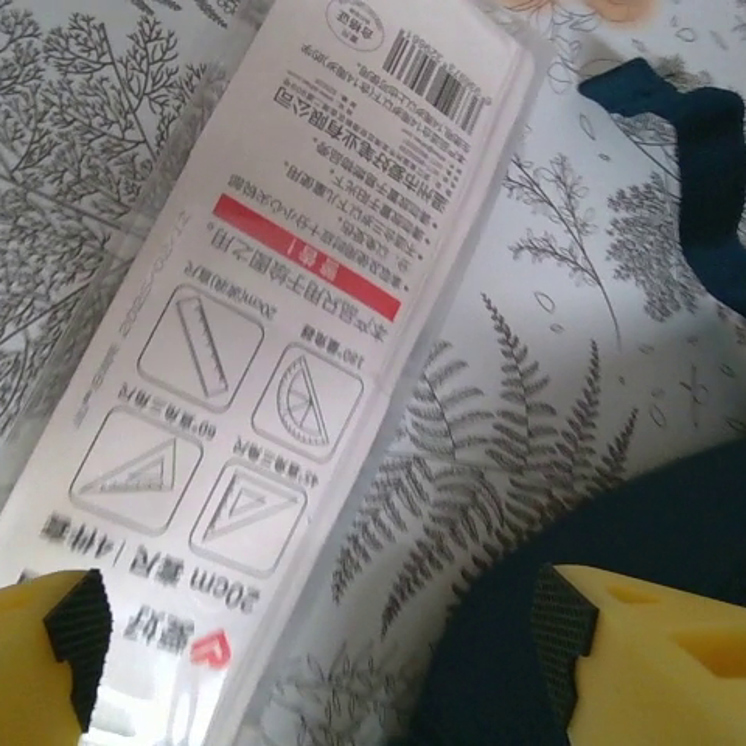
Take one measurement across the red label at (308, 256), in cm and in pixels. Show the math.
True span ≈ 5.6 cm
Edge pixels: (218, 203), (397, 310)
Apparent span = √((397 − 218)² + (310 − 203)²) = 209 px
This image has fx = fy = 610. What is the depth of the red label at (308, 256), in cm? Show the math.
Distance from the camera = focal length × true span / apparent span = 610 × 5.6 / 209 = 16.3 cm
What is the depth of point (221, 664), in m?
0.155
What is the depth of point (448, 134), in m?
0.176
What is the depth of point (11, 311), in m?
0.140
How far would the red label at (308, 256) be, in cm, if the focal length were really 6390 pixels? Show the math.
Distance from the camera = focal length × true span / apparent span = 6390 × 5.6 / 209 = 171.2 cm
